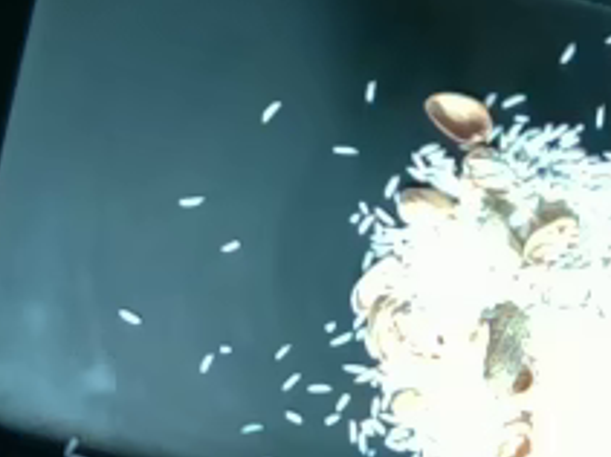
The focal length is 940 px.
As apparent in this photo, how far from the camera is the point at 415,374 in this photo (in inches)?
10.59

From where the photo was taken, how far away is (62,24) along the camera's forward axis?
261 mm

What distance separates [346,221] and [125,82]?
0.073 metres

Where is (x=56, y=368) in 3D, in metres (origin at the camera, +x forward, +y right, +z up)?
(0.274, -0.071, -0.040)

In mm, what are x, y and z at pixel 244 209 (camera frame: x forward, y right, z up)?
(267, -17, 6)

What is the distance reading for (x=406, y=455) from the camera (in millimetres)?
276

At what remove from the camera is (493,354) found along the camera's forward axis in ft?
0.869

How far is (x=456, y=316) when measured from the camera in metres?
0.264

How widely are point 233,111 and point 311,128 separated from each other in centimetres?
2.2

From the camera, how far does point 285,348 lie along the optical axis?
0.892 ft

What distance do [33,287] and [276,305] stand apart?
0.069 m

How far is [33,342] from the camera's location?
0.896 ft

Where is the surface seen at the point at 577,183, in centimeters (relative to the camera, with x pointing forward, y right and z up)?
(26.3, 7.7, 1.3)

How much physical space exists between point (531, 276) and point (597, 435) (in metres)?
0.053

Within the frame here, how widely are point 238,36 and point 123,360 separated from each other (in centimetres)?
9.8

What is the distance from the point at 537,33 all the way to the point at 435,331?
8.9 centimetres

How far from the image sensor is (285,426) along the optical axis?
27.5 cm

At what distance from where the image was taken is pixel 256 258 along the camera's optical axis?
0.882ft
